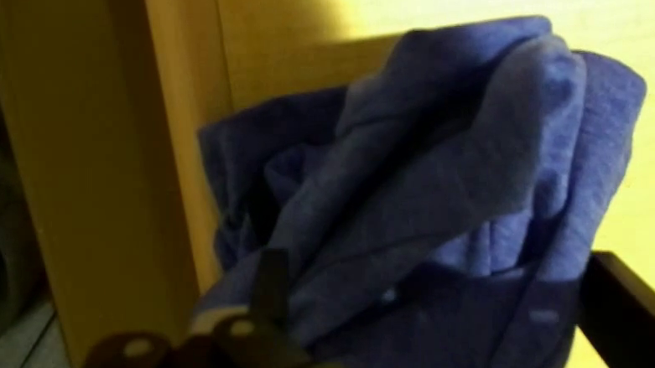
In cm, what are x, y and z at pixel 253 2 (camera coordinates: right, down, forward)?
(-2.4, -5.9, 20.1)

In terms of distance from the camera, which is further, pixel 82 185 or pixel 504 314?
pixel 82 185

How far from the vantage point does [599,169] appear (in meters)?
0.158

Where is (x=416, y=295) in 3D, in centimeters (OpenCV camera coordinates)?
(2.3, 2.9, 15.7)

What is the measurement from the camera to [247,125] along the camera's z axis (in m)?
0.187

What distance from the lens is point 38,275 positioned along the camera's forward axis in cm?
45.3

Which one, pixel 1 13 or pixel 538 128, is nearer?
pixel 538 128

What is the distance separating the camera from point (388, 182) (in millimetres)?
155

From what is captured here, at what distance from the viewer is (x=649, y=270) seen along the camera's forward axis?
250 millimetres

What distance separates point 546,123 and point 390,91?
3.7 cm

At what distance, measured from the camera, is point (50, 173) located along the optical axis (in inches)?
11.80

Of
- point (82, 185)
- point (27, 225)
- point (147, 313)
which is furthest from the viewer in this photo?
point (27, 225)

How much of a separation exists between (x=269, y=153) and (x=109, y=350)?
0.092 m

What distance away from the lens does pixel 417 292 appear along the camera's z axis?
6.20 inches

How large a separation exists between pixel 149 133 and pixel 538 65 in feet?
0.676

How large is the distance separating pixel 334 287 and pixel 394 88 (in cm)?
5.2

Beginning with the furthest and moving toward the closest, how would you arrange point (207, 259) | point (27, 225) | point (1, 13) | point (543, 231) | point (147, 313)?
point (27, 225) > point (147, 313) > point (1, 13) > point (207, 259) > point (543, 231)

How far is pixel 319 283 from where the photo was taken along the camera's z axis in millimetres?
157

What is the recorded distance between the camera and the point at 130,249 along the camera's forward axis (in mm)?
317

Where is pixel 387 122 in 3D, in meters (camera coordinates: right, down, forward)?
(0.015, -0.015, 0.153)

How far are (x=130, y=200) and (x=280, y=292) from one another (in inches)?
7.65

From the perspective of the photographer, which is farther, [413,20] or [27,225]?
[27,225]

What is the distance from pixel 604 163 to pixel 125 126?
21.5 cm
